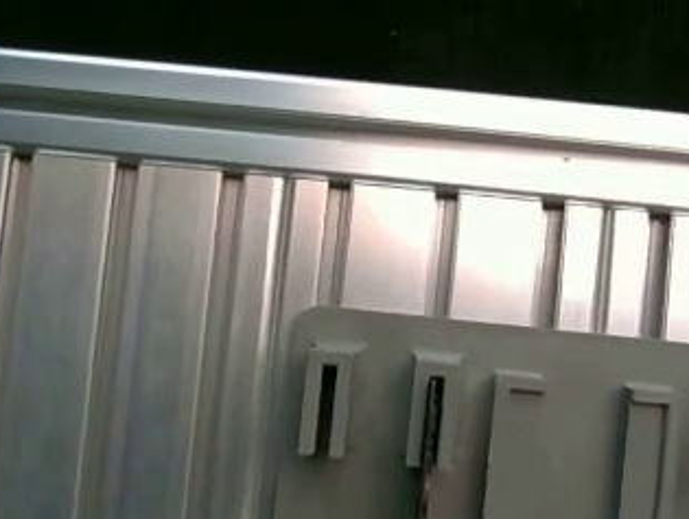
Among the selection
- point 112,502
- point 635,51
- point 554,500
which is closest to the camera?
point 554,500

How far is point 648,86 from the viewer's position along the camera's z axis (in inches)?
44.10

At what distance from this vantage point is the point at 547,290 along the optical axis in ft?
1.04

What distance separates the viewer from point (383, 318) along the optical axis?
312mm

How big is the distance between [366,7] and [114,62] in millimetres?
872

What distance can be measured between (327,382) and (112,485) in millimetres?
91

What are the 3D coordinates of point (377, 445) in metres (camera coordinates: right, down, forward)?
(0.012, 0.066, 0.309)

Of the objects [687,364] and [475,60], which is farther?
[475,60]

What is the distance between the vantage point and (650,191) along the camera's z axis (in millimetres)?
315

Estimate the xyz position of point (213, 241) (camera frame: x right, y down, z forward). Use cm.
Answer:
(-4.8, -0.6, 32.6)

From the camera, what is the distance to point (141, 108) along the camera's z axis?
0.33m

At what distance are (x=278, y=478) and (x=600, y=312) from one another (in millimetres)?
132

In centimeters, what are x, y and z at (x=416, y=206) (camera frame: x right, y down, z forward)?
(2.7, -1.9, 32.1)

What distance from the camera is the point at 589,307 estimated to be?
0.31 meters

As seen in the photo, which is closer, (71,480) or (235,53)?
(71,480)

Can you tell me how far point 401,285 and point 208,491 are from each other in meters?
0.10

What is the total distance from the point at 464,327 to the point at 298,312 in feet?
0.20

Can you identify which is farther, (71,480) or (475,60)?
(475,60)

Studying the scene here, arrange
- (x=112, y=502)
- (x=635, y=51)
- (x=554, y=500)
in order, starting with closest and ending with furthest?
(x=554, y=500) → (x=112, y=502) → (x=635, y=51)

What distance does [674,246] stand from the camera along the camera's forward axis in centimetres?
31.3

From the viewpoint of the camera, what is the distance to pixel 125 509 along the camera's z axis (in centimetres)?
32.2

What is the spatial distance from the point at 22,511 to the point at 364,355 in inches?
5.41

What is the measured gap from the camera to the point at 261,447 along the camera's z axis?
31.9 cm
